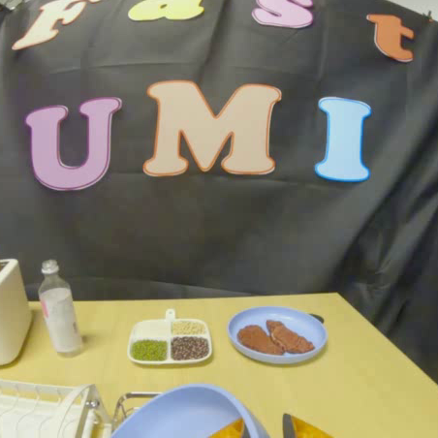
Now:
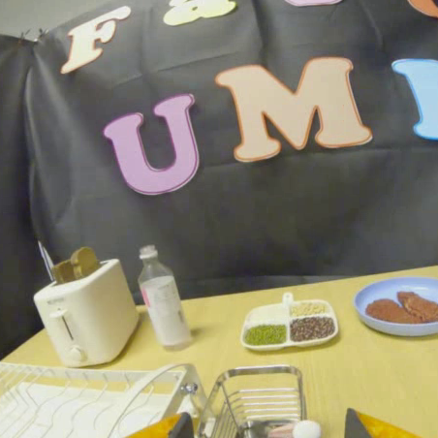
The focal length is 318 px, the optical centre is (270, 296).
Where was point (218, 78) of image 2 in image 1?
[150, 87]
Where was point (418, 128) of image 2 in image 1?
[319, 166]
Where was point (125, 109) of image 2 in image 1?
[53, 101]
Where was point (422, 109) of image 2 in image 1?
[329, 149]
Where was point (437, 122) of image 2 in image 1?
[339, 163]
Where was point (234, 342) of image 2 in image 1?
[122, 355]
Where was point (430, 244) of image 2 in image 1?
[305, 273]
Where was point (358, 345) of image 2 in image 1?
[227, 367]
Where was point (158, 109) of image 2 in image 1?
[84, 106]
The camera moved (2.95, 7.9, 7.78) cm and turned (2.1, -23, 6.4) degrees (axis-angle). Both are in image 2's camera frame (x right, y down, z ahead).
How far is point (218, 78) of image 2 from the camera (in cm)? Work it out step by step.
Match in image 1: (150, 87)
Lens distortion: too large to triangulate
Estimated depth ≈ 68.0 cm
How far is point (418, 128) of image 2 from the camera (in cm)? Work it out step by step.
Match in image 1: (319, 166)
Lens distortion: too large to triangulate
Estimated depth ≈ 66.7 cm
